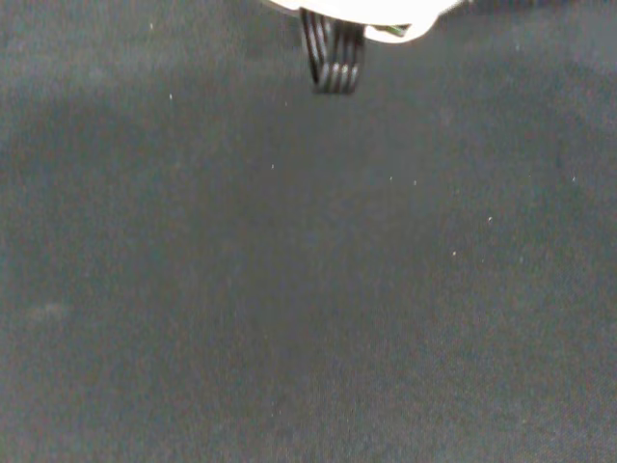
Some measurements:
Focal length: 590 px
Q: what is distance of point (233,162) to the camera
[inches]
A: 10.1 inches.
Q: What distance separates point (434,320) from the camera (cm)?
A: 23.0 centimeters.
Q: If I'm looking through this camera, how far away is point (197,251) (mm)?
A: 252 millimeters.
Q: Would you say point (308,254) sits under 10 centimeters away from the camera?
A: Nope.
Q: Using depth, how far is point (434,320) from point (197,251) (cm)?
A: 10.3 centimeters.
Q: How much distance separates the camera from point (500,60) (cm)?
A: 24.1 centimeters.
